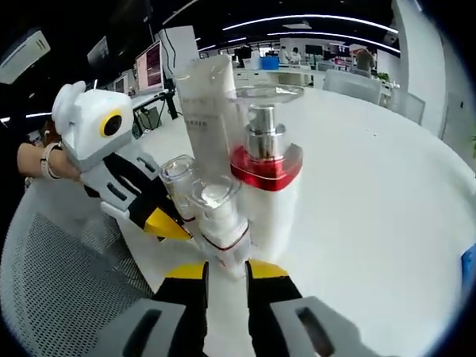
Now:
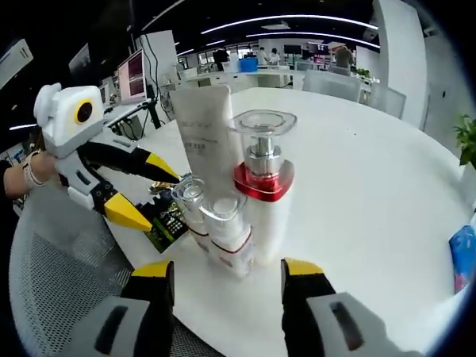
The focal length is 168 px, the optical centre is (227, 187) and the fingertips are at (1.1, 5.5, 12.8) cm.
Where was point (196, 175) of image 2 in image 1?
[194, 158]
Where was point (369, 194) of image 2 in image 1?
[383, 199]
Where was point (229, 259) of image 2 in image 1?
[221, 256]
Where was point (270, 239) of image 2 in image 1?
[273, 238]
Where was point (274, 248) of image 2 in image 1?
[279, 249]
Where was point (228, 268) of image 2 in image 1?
[222, 267]
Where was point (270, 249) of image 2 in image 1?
[273, 249]
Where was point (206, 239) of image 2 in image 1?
[197, 231]
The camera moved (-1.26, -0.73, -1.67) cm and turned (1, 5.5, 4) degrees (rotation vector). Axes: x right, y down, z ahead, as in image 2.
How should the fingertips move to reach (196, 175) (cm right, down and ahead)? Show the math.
Match in image 1: (194, 158)
Lens distortion: small
With the camera's turn undone = (194, 158) rotated by (-1, -5.5, -4) degrees = (175, 163)
Parallax in x = 175 − 196 = -21 px
Pixels from centre = 175 − 227 = -52 px
Depth = (focal length × move right − pixels from centre × move ahead) ÷ parallax = (168 × (-1.26) − (-52) × (-1.67)) ÷ (-21) = (-211.68 − 86.84) ÷ (-21) = -298.52 ÷ (-21) = 14.2 cm
Right of the camera = (x − centre x) × depth ÷ focal length = (196 − 227) × 14.2 ÷ 168 = -2.6 cm
Down from the camera = (y − centre y) × depth ÷ focal length = (175 − 187) × 14.2 ÷ 168 = -1.0 cm
From the fingertips = (right, down, depth) − fingertips = (-2.6, -1.0, 14.2) − (1.1, 5.5, 12.8) = (-3.7, -6.5, 1.4) cm
Would closing now pinch that exact spot? no
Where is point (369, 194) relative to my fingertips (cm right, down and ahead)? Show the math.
Match in image 1: (383, 199)
Lens distortion: too large to triangulate
Depth by eye ≈ 22.2 cm
Right of the camera ≈ 25.7 cm
Down from the camera ≈ 1.4 cm
From the fingertips = (right, down, depth) − fingertips = (25.7, 1.4, 22.2) − (1.1, 5.5, 12.8) = (24.6, -4.1, 9.4) cm
Would closing now pinch that exact spot? no
